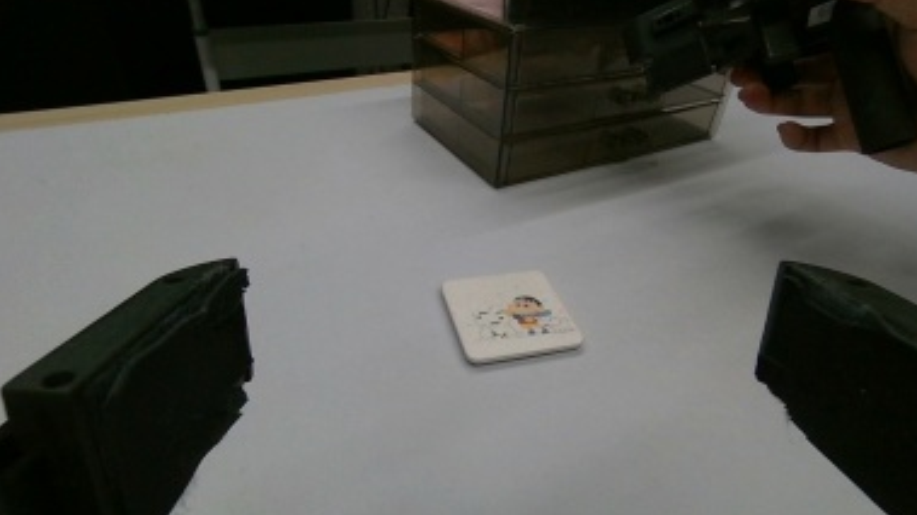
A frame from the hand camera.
What's the depth to the small white picture card at (509, 315)? Give it in centimetres. Just the number.
=> 25.7
Can I get the width of the small white picture card at (509, 315)? Give it in centimetres. Just the number.
=> 5.5
